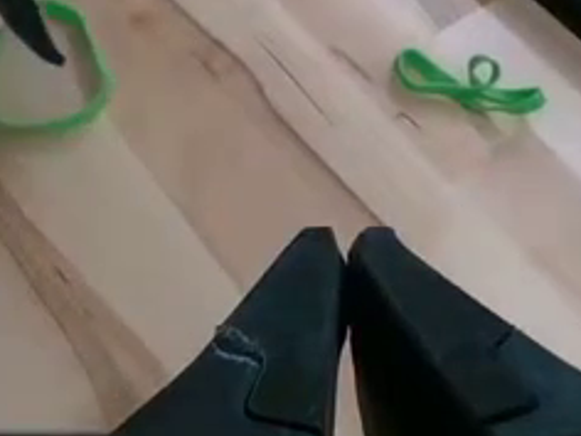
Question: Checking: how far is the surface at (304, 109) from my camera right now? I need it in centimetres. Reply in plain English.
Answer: I'd say 30.5 centimeters.

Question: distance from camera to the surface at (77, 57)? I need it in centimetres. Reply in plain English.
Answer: I'd say 30.7 centimeters.

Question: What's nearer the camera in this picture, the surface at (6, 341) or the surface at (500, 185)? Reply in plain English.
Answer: I'd say the surface at (6, 341).

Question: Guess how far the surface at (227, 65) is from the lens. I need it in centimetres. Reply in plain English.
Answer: Looks like 31.1 centimeters.

